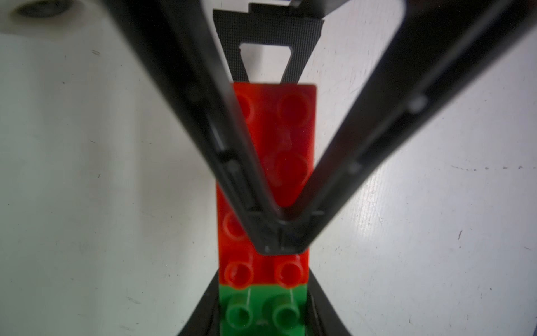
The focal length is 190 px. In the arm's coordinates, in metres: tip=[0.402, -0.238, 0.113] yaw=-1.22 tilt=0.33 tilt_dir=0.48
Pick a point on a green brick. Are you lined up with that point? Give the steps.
Green brick: at (261, 308)
Spot straight below the gripper: (265, 272)
Offset right in the image ≈ -0.001 m
Offset up in the image ≈ 0.007 m (as if seen from straight overhead; perspective puts the point's pixel below the landing spot)
Image right, in the arm's axes = (cos(yaw), sin(yaw)) = (cos(-1.22), sin(-1.22)) = (0.344, -0.939)
Image up, in the arm's axes = (-sin(yaw), cos(yaw)) = (0.939, 0.344)
Move = offset right · image right + offset up · image up = -0.001 · (0.344, -0.939) + 0.007 · (0.939, 0.344) = (0.006, 0.003) m
Target = tip + move = (0.402, -0.238) + (0.006, 0.003) = (0.408, -0.235) m
Distance to move = √(0.006² + 0.003²) = 0.007 m
Lined up (within 0.02 m)? 0.007 < 0.02, so yes
